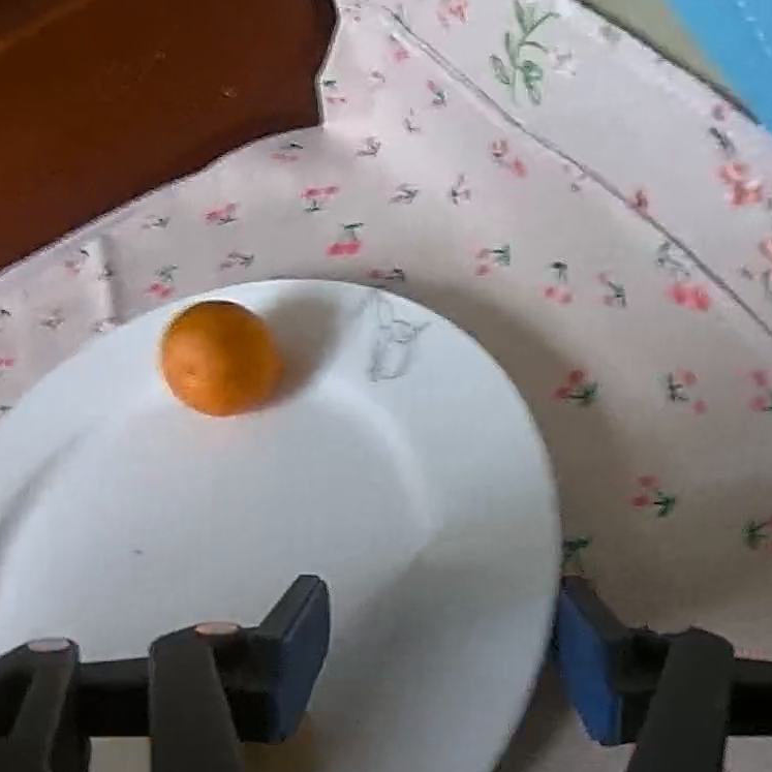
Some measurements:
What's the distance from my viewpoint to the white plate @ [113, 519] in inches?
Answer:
The distance between the lens and the white plate @ [113, 519] is 8.5 in.
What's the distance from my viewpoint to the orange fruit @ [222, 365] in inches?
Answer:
The distance between the lens and the orange fruit @ [222, 365] is 8.5 in.
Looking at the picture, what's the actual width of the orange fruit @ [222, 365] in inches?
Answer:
The orange fruit @ [222, 365] measures 1.4 in across.
